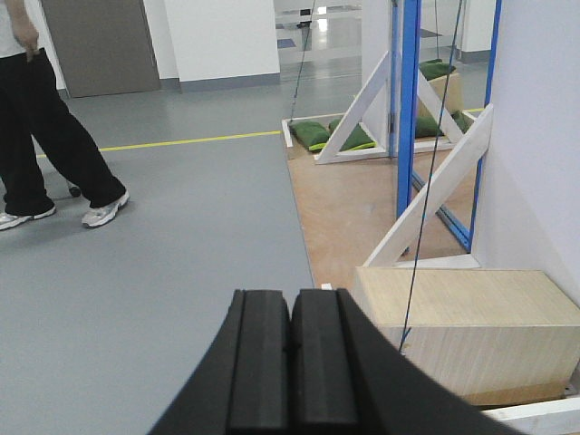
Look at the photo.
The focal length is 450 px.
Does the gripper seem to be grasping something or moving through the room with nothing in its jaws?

It seems to be moving through the room with nothing in its jaws.

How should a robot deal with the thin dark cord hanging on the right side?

Steer around it to avoid snagging

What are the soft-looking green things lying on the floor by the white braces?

Green bags or cushions

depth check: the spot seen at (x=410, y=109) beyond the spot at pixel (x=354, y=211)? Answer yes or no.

No

